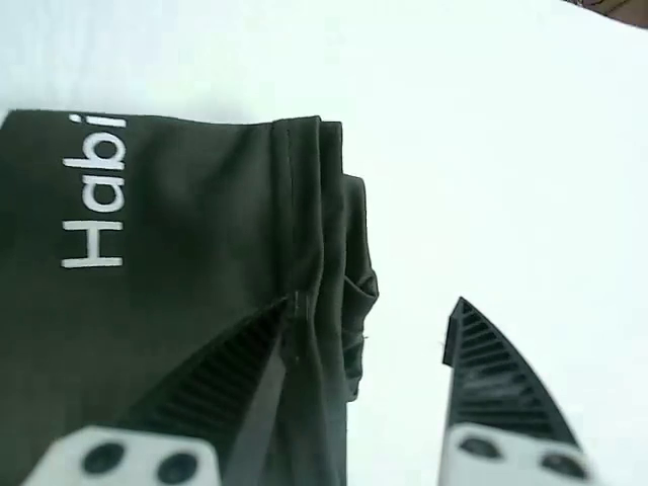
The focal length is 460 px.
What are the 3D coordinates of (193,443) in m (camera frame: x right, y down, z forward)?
(-0.023, 0.033, 0.075)

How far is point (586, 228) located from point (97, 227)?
10.74 inches

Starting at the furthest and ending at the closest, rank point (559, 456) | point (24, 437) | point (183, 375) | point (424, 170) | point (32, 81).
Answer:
point (424, 170) > point (32, 81) > point (24, 437) > point (183, 375) > point (559, 456)

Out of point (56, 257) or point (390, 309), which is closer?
point (56, 257)

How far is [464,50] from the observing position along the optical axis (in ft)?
0.892

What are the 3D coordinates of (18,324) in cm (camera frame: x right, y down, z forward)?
(-10.3, 2.6, 14.9)

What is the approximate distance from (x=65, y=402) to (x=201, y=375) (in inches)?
3.43

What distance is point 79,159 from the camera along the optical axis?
15.6 centimetres

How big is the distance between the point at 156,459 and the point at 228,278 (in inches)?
3.96

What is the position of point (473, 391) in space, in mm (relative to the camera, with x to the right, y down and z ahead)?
(27, 29, 90)

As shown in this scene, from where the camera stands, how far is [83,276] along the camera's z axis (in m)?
0.158

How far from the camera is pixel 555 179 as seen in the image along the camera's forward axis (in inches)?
11.21

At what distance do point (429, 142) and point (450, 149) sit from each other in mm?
13

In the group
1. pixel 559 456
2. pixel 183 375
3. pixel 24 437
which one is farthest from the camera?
pixel 24 437

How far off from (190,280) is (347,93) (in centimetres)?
13.3

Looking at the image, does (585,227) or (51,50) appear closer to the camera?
(51,50)

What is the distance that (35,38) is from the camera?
19.3cm

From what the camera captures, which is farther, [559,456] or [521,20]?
[521,20]

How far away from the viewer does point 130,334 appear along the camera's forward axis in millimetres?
161

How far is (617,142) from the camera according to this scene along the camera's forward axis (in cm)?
30.6

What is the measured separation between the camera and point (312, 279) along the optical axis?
0.536ft

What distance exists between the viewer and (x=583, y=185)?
11.47 inches

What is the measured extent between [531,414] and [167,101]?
0.194 m
